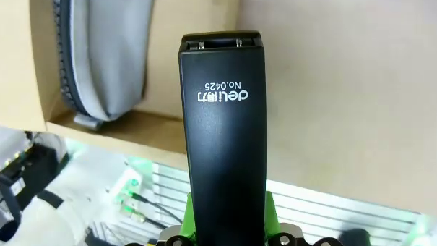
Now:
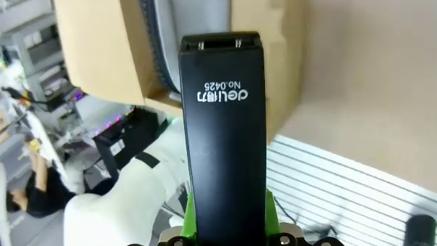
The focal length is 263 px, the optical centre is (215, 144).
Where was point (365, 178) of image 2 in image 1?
[288, 201]
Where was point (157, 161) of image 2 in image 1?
[61, 200]
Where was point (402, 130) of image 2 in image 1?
[339, 145]
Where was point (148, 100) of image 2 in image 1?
[50, 124]
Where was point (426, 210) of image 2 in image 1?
[357, 224]
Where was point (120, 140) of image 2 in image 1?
[21, 179]
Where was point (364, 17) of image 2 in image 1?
[302, 27]
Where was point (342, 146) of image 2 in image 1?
[273, 168]
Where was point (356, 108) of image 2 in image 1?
[289, 125]
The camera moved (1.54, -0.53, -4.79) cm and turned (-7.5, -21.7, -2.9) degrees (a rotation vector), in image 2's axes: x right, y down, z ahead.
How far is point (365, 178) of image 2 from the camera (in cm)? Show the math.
Match in image 1: (288, 201)
Lens distortion: too large to triangulate
Depth ~ 46.9 cm
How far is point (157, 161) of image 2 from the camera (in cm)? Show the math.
Match in image 1: (61, 200)
Lens distortion: too large to triangulate
Depth ~ 52.0 cm
